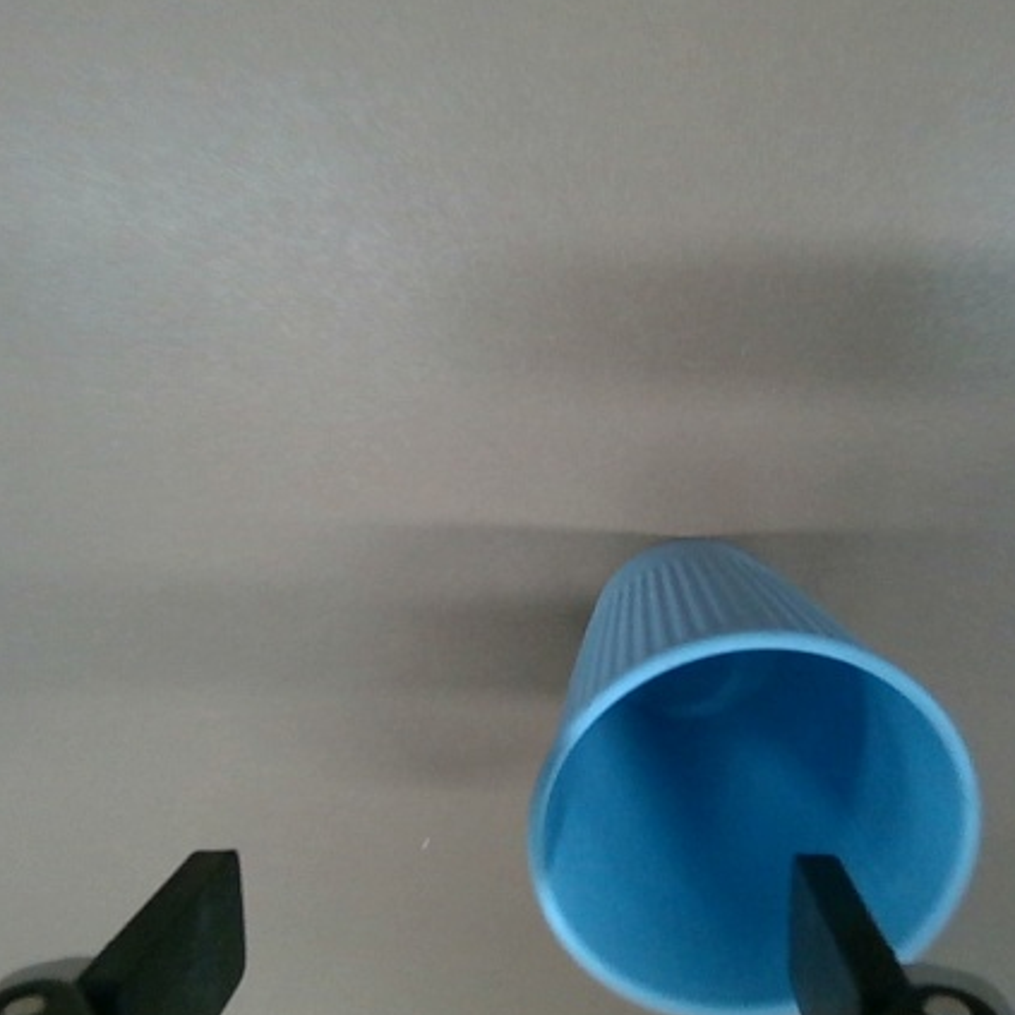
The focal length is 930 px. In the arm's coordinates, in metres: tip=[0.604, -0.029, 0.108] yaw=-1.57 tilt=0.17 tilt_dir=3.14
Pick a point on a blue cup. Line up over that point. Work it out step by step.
Blue cup: pixel (754, 800)
Going straight down, the gripper lands at: (538, 668)
Error right in the picture ≈ 0.057 m
Error up in the picture ≈ -0.022 m
Picture right, in the arm's axes = (cos(yaw), sin(yaw)) = (cos(-1.57), sin(-1.57)) = (0.001, -1.000)
Picture up, in the arm's axes = (-sin(yaw), cos(yaw)) = (1.000, 0.001)
Move = error right × picture right + error up × picture up = 0.057 × (0.001, -1.000) + (-0.022) × (1.000, 0.001) = (-0.022, -0.057) m
Goal = tip + move = (0.604, -0.029) + (-0.022, -0.057) = (0.582, -0.086) m
Length of the move = √((-0.022)² + (-0.057)²) = 0.061 m
Lined up before moving (within 0.02 m)? 0.061 ≥ 0.02, so no
